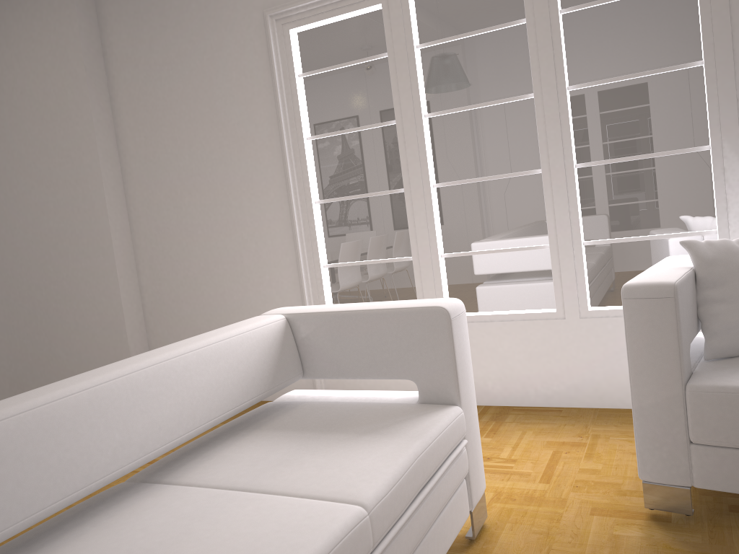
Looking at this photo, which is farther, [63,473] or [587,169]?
[587,169]

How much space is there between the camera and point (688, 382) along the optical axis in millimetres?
2152

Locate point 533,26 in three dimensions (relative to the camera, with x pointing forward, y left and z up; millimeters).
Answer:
(3334, -856, 1237)

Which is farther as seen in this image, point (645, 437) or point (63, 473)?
point (645, 437)

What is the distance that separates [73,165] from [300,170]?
1831 millimetres

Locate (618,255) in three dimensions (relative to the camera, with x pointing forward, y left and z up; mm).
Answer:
(3340, -1298, 41)

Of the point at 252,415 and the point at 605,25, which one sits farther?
the point at 605,25

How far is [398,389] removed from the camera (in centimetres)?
394

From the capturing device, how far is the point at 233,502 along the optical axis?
1585mm

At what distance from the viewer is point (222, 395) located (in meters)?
2.01

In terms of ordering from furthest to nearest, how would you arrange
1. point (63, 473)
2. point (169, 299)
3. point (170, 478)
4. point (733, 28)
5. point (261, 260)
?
point (169, 299)
point (261, 260)
point (733, 28)
point (170, 478)
point (63, 473)

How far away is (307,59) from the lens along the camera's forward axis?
398cm

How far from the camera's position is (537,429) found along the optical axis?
3236 mm

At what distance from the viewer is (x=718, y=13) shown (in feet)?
9.74

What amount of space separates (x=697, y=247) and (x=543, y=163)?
1115 millimetres

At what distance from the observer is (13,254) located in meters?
5.08

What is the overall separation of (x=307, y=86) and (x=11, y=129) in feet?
8.23

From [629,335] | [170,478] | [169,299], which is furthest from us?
[169,299]

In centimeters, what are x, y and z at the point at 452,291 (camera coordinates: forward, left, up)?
(376, -49, -16)

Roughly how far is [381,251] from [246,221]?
38.7 inches

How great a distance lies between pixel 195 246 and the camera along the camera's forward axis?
4.49 m

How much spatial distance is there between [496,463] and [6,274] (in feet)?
13.9

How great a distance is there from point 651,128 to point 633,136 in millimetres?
88
